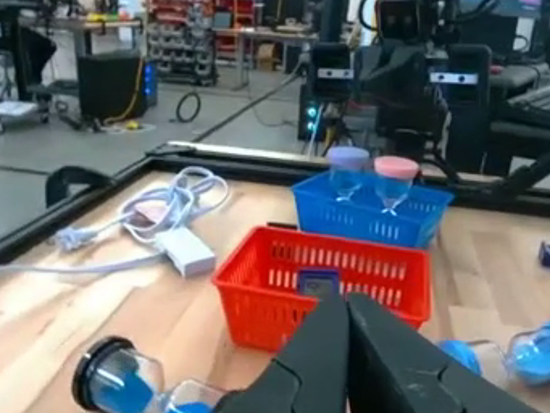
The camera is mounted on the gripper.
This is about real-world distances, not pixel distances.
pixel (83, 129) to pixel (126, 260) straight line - 415.8 cm
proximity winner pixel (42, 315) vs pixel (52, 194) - pixel (42, 315)
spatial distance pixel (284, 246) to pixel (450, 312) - 15.8 cm
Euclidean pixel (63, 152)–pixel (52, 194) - 335.8 cm
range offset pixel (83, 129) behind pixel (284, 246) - 388.8 cm
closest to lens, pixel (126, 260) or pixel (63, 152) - pixel (126, 260)
